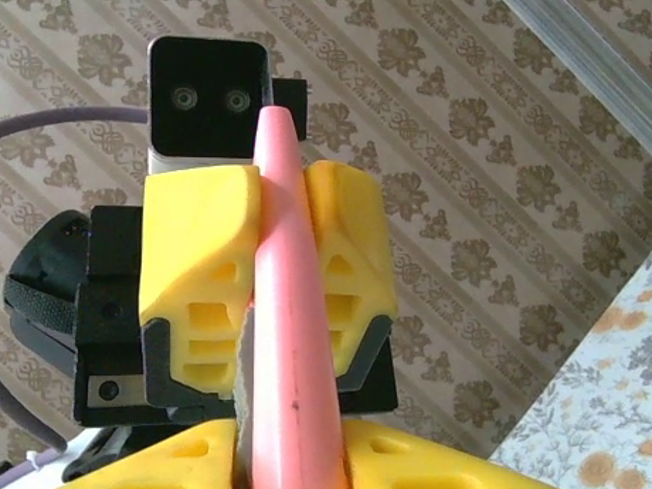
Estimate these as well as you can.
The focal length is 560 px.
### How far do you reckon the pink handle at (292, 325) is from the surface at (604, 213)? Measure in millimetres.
845

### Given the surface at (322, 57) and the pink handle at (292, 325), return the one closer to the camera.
pink handle at (292, 325)

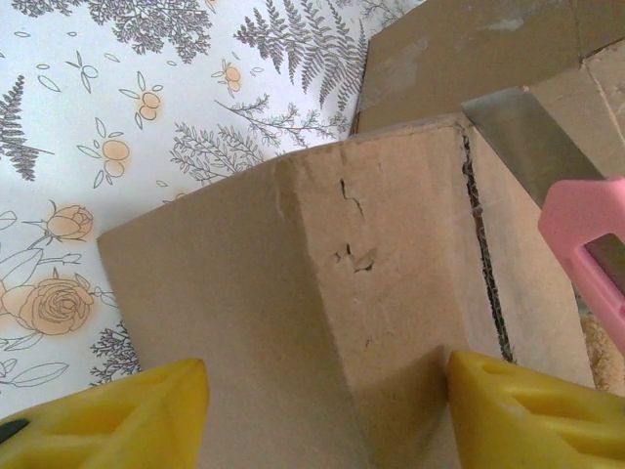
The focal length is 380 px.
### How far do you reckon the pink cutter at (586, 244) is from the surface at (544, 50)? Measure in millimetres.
164

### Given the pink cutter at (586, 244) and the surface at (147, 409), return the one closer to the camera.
surface at (147, 409)

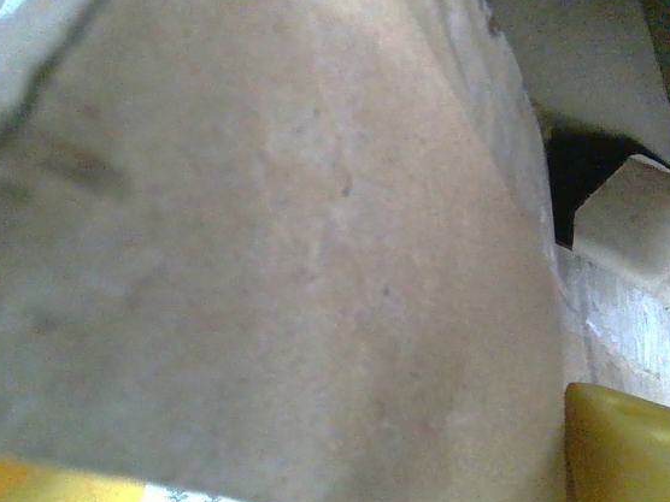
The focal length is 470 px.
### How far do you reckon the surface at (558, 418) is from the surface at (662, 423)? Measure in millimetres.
17

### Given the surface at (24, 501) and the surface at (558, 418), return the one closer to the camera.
surface at (24, 501)

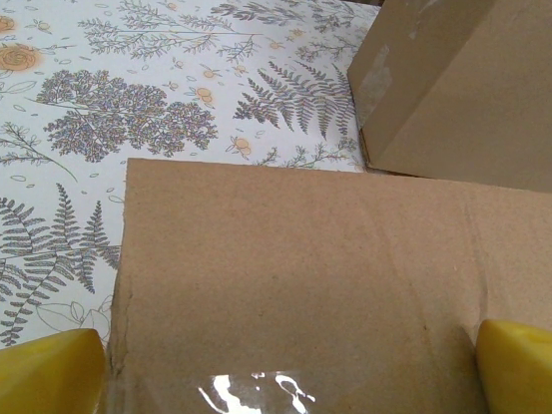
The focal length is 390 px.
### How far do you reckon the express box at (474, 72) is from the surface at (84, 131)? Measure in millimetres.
272

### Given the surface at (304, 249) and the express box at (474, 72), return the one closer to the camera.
surface at (304, 249)

